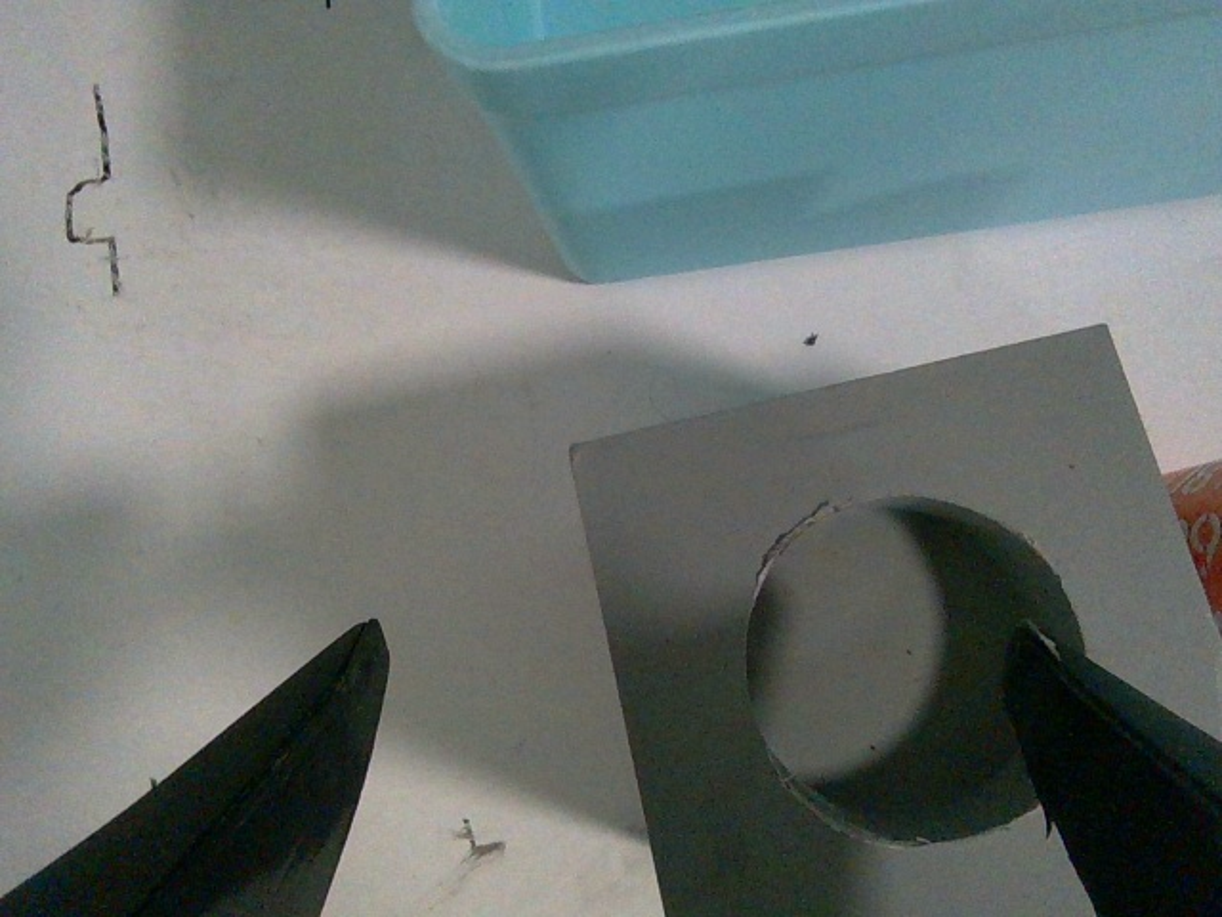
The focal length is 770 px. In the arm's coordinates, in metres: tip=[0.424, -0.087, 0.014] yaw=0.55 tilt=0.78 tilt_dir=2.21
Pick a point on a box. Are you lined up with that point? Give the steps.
Box: at (680, 134)
Where the gripper would land if it went straight down: (674, 634)
Gap right in the image ~ 0.001 m
Gap up in the image ~ 0.087 m
Image right, in the arm's axes = (cos(yaw), sin(yaw)) = (cos(0.55), sin(0.55)) = (0.853, 0.523)
Image up, in the arm's axes = (-sin(yaw), cos(yaw)) = (-0.523, 0.853)
Move = gap right * image right + gap up * image up = 0.001 * (0.853, 0.523) + 0.087 * (-0.523, 0.853) = (-0.045, 0.075) m
Goal = tip + move = (0.424, -0.087) + (-0.045, 0.075) = (0.379, -0.012) m
Length of the move = sqrt((-0.045)**2 + 0.075**2) = 0.087 m
Lined up (within 0.02 m)? 0.087 >= 0.02, so no
